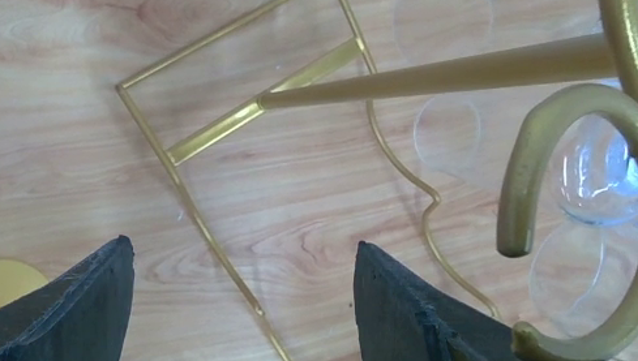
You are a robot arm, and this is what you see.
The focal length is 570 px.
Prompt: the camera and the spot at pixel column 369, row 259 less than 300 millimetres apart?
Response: yes

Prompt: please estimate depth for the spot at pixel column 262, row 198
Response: 408 millimetres

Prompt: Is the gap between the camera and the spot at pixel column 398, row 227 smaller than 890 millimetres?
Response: yes

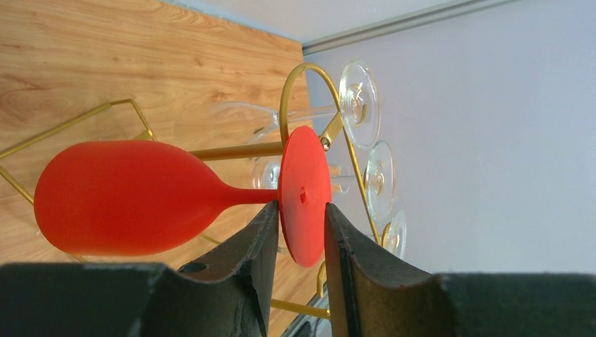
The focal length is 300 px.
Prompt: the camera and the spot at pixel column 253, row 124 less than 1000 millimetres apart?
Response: yes

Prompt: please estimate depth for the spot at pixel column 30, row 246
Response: 323 millimetres

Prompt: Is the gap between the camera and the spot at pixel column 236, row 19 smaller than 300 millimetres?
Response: no

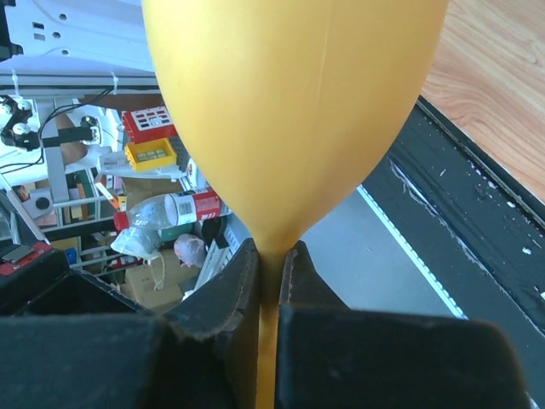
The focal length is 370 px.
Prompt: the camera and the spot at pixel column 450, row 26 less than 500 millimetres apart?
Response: yes

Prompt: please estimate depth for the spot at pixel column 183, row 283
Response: 3541 millimetres

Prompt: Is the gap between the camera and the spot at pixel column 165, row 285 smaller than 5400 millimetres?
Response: yes

